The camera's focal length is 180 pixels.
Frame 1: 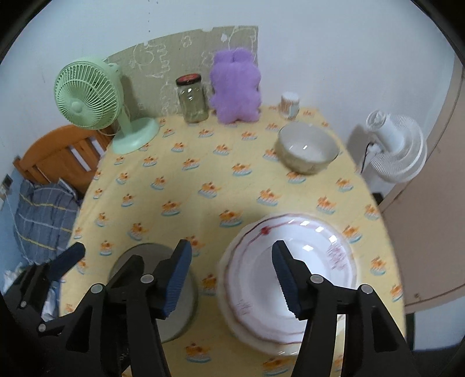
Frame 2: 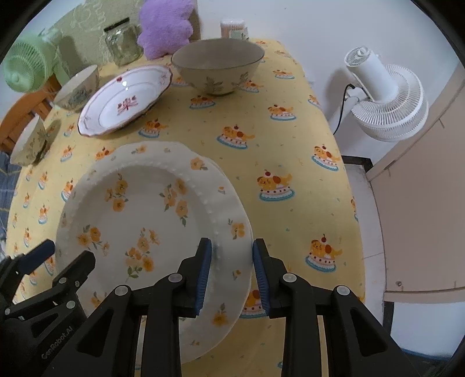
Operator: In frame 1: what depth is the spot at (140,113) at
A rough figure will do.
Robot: 53 centimeters
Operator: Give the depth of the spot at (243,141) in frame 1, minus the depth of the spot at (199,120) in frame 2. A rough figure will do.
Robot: 21 centimeters
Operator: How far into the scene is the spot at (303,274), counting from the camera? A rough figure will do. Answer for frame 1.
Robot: 8 centimeters
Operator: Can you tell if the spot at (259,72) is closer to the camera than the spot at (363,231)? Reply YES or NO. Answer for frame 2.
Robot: YES
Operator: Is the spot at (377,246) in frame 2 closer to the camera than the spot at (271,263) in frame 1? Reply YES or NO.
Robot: NO
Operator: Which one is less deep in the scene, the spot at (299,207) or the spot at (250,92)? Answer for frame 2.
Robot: the spot at (299,207)
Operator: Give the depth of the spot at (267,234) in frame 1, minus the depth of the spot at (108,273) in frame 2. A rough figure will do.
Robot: 11 centimeters
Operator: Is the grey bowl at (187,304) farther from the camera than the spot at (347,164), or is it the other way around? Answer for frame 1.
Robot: the spot at (347,164)
